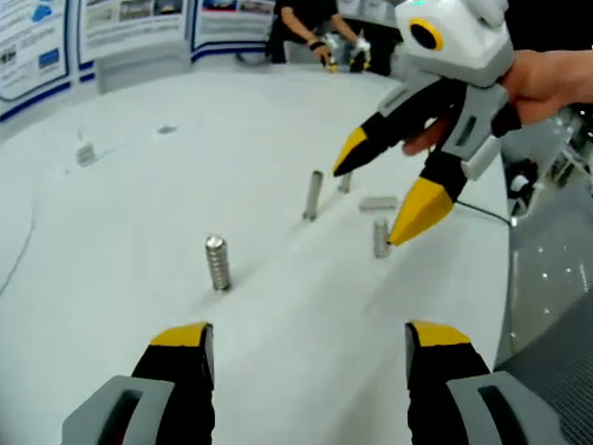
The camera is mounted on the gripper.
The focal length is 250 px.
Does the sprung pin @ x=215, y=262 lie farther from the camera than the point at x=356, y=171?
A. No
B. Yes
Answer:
A.
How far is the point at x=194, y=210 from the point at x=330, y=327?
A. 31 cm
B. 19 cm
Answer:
B.
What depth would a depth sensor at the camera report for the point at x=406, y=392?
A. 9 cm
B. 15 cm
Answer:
B.
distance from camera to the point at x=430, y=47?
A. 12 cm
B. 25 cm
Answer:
A.
